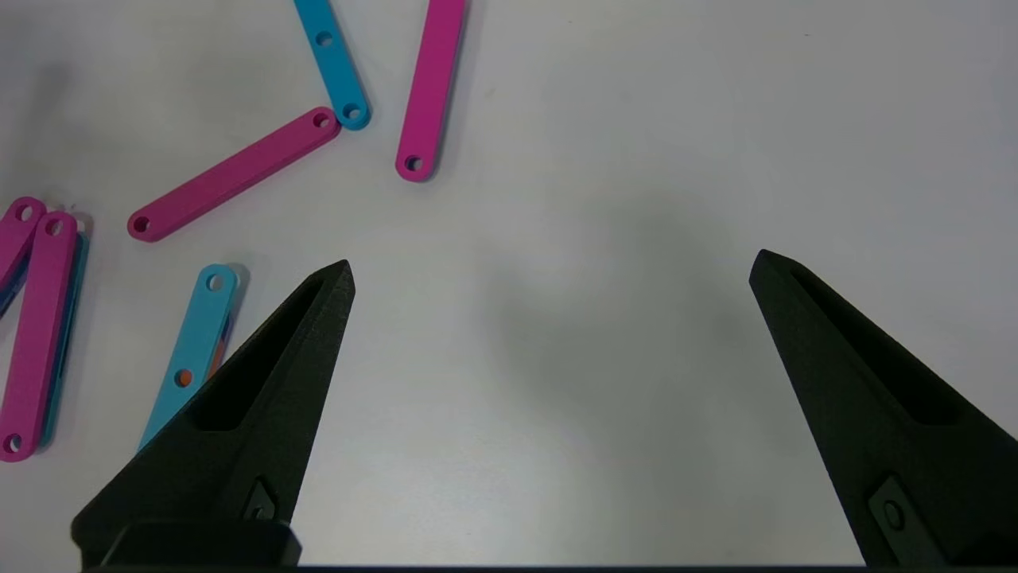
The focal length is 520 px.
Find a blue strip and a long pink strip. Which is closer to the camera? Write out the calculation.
Blue strip: pixel (351, 108), depth: about 29.1 cm
Long pink strip: pixel (33, 356), depth: about 26.3 cm
Comparison: 26.3 < 29.1
Answer: long pink strip
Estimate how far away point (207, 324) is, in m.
0.26
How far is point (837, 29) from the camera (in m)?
0.29
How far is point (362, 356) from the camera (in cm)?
26.6
